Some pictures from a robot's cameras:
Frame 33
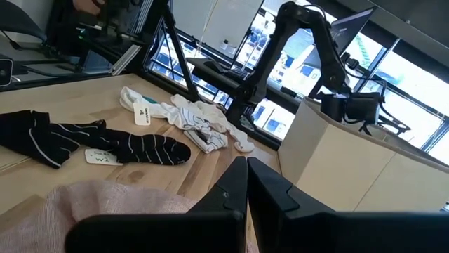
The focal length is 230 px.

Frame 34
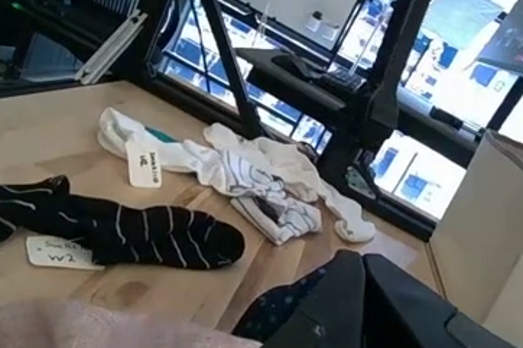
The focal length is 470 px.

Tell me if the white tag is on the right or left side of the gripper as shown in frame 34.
left
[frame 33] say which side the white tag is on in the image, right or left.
left
